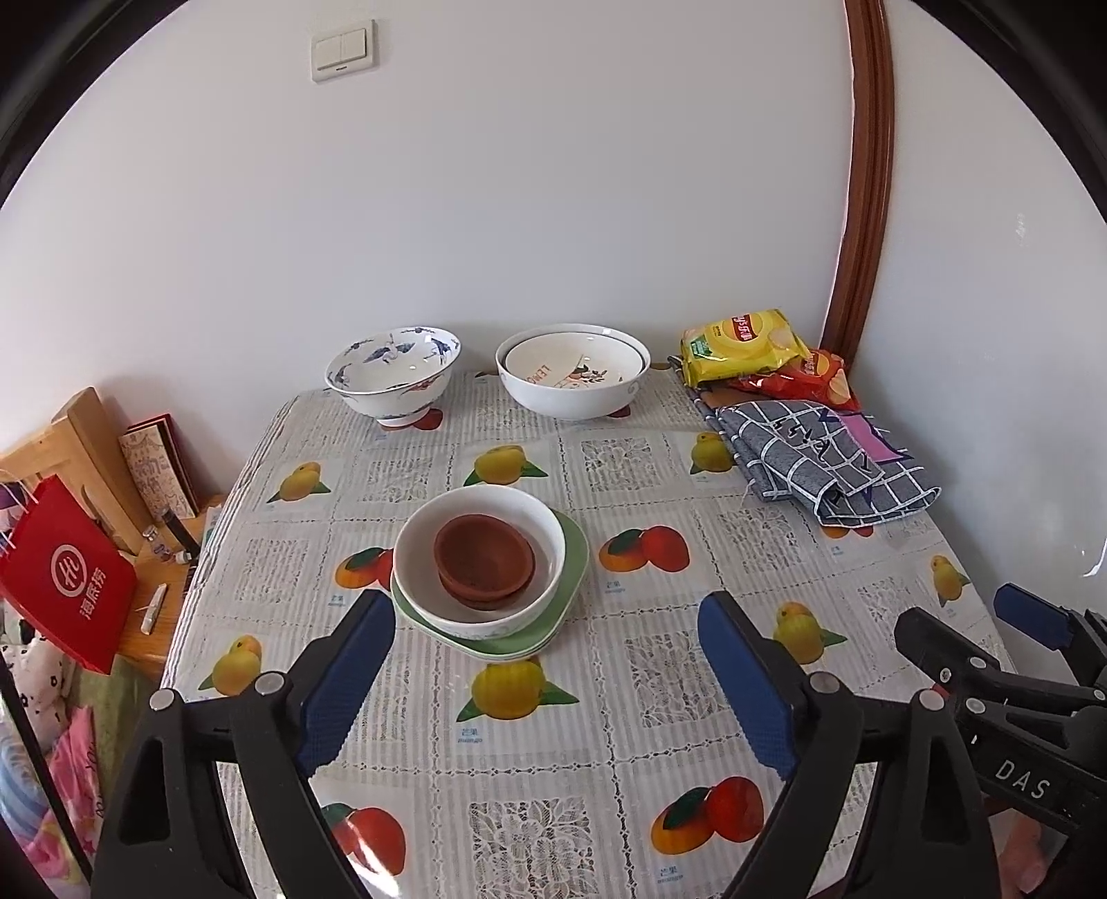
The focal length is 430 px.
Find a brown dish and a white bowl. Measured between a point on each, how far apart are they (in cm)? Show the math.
Brown dish: pixel (482, 557), depth ≈ 30.8 cm
White bowl: pixel (413, 557), depth ≈ 29.8 cm
Offset in the image plane ≈ 5.0 cm
Depth offset = 30.8 − 29.8 = 1.0 cm
Distance = √(offset in the image plane² + depth offset²) = √(5.0² + 1.0²) = 5.1 cm
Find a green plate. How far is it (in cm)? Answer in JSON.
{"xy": [509, 647], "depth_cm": 27.2}
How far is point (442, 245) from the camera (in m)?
0.516
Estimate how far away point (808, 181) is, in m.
0.469
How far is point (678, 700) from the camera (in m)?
0.274
